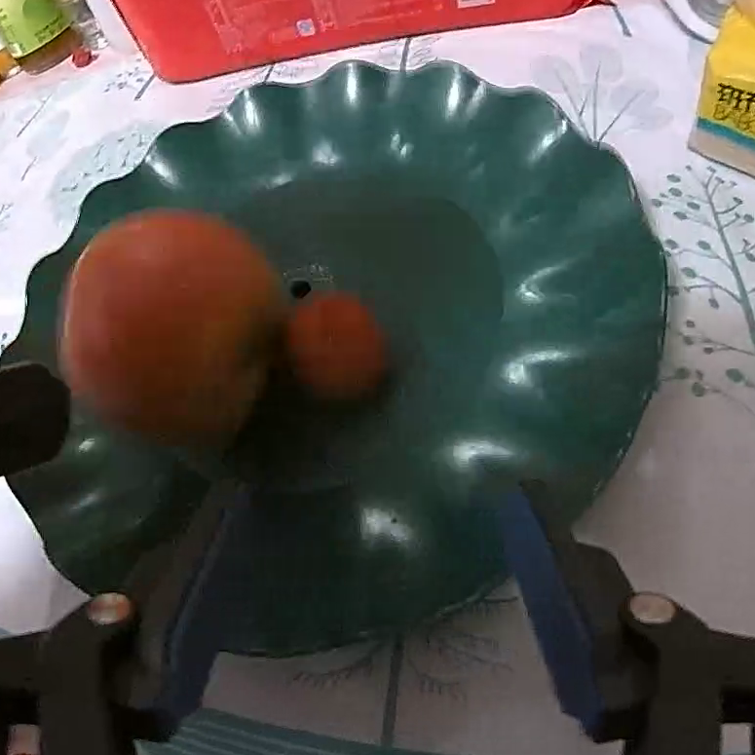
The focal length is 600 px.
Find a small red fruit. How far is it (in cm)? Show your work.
Pixel: (334, 337)
Opposite edges: (336, 292), (336, 401)
Size in pixels = 401 - 292 = 109 px
Real size ≈ 3.3 cm
Distance = focal length * real size / size in pixels = 600 * 3.3 / 109 = 18.2 cm
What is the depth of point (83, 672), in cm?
6.2
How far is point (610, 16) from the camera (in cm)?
30.7
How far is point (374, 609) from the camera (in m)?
0.138
